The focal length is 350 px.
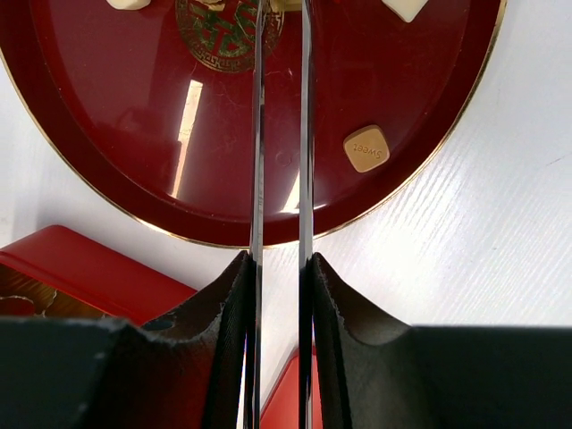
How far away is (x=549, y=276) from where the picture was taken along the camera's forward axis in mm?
241

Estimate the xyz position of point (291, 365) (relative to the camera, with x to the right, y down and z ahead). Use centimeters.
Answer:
(0.4, 13.1, 30.0)

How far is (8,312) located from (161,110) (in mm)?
211

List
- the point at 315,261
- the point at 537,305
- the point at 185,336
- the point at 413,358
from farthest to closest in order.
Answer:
1. the point at 537,305
2. the point at 315,261
3. the point at 185,336
4. the point at 413,358

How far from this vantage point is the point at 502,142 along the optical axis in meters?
0.216

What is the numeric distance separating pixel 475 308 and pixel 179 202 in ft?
0.771

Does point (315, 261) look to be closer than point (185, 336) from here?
No

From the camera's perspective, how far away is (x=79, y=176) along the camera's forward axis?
9.63 inches

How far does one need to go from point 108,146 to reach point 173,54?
85 millimetres

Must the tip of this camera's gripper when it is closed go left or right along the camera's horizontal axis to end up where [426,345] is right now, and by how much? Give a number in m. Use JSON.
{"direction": "right", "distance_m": 0.016}

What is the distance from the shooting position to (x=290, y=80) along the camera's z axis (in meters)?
0.221

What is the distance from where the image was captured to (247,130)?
9.29 inches

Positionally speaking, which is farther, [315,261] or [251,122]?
[251,122]

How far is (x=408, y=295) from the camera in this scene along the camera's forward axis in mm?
264

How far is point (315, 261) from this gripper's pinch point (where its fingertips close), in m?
0.023

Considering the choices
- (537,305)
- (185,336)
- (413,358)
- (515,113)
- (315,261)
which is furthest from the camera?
(537,305)

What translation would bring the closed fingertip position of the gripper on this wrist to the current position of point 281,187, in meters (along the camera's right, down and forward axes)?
(-0.002, -0.037, 0.096)

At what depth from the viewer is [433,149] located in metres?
0.198

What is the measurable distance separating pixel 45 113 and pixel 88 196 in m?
0.070

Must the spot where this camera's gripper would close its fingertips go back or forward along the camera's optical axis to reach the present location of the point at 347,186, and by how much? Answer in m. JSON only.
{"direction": "forward", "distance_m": 0.087}

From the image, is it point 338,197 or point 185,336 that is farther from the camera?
point 338,197

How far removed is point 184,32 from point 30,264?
194 mm

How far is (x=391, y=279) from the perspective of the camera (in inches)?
10.30

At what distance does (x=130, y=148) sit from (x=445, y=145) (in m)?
0.218

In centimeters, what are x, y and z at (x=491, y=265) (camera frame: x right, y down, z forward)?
(14.4, 3.7, 24.5)

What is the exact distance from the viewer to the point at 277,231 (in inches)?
9.66

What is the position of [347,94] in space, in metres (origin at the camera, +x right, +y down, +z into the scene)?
(0.037, -0.075, 0.218)
